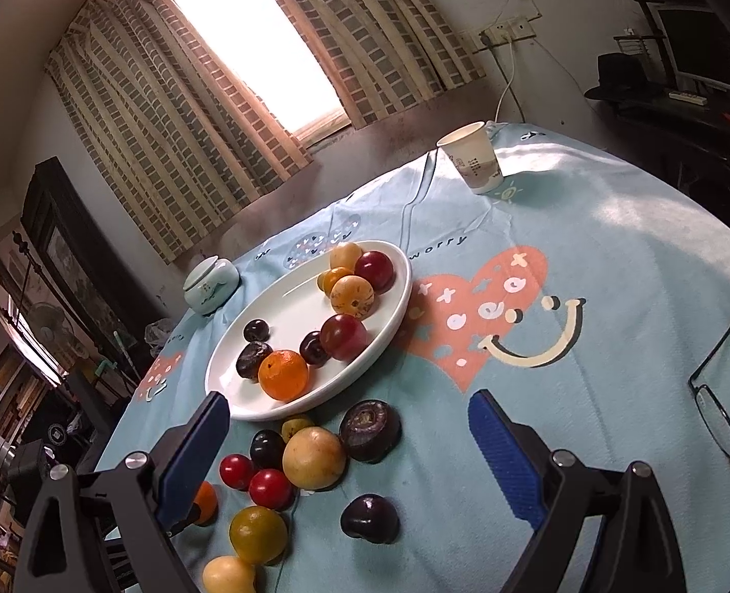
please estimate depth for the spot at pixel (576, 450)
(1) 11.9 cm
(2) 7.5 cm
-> 1
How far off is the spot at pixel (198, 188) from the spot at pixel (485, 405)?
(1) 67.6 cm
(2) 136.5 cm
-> 2
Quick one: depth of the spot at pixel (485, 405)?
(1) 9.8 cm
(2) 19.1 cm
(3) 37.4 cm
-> 1
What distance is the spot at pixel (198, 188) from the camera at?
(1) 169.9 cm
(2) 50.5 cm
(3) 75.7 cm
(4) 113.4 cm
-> 4
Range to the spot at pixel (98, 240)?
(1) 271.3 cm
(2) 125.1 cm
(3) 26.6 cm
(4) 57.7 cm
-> 2
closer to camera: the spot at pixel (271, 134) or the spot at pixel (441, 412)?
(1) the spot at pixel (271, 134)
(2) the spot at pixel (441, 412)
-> 2
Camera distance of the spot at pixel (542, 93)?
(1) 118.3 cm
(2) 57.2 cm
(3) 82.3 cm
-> 3
